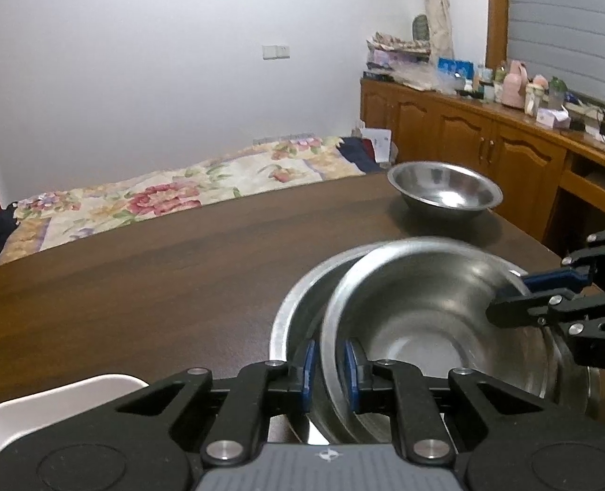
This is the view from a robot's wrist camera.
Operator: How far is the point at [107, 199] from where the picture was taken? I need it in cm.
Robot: 117.7 cm.
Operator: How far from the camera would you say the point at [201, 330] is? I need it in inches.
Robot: 9.8 in.
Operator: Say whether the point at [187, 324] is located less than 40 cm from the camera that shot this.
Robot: Yes.
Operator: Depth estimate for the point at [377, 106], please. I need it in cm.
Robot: 216.8 cm.
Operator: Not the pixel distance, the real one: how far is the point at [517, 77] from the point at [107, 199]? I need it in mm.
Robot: 1885 mm.
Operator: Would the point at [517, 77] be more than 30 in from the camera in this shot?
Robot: Yes.
